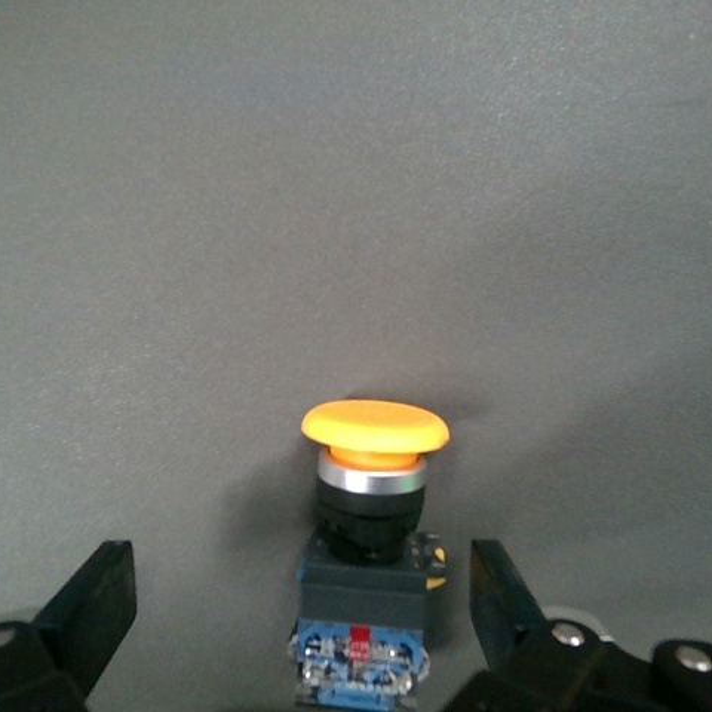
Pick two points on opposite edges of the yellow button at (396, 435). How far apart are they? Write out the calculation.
Physical span ≈ 3.8 cm
Edge pixels: (303, 431), (448, 438)
Apparent span = √((448 − 303)² + (438 − 431)²) = 145 px
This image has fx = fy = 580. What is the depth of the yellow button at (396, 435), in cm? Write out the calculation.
Distance = focal length × physical span ÷ apparent span = 580 × 3.8 ÷ 145 = 15.2 cm
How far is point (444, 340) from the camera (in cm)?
17.3
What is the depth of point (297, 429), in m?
0.18
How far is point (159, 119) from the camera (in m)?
0.18
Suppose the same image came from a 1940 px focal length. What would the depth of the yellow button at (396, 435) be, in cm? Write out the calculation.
Distance = focal length × physical span ÷ apparent span = 1940 × 3.8 ÷ 145 = 50.8 cm
